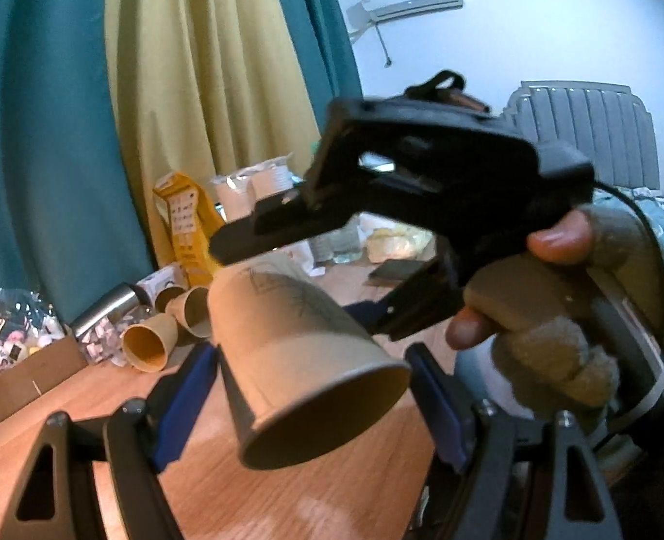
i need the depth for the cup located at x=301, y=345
3.6 in
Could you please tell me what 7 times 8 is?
56
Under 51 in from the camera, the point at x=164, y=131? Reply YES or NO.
YES
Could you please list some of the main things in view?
Paper cups, grippers, a table, curtains, a headboard
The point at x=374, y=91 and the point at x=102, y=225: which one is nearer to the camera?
the point at x=102, y=225
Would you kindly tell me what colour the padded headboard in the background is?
The padded headboard is grey.
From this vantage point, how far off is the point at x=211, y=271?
21.7 in
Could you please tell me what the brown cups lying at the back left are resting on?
The wooden table
